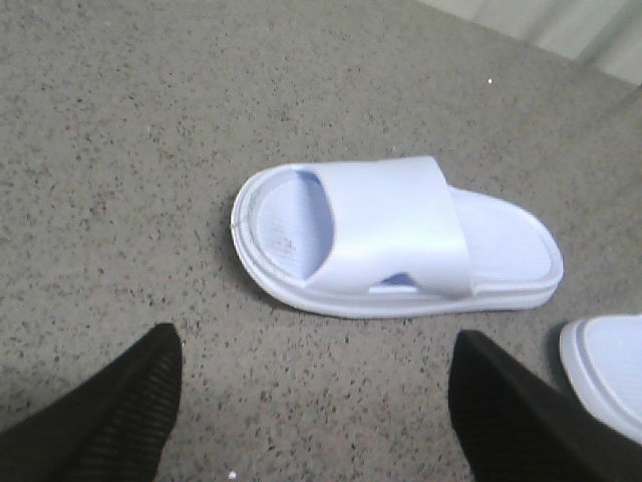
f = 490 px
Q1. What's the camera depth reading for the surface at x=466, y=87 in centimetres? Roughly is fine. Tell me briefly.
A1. Roughly 50cm from the viewpoint.

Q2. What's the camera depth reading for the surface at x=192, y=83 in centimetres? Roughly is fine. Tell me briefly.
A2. Roughly 34cm from the viewpoint.

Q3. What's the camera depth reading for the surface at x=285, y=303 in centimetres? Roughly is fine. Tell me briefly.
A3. Roughly 28cm from the viewpoint.

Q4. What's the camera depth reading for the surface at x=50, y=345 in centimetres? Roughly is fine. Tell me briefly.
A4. Roughly 22cm from the viewpoint.

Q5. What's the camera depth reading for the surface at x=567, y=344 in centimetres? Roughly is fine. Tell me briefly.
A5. Roughly 32cm from the viewpoint.

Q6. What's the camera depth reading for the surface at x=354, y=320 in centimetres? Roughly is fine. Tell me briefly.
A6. Roughly 29cm from the viewpoint.

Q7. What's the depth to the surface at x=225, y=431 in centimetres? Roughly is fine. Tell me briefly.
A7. Estimated at 23cm.

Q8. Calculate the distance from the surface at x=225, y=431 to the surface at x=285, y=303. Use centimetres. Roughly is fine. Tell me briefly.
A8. Approximately 7cm.

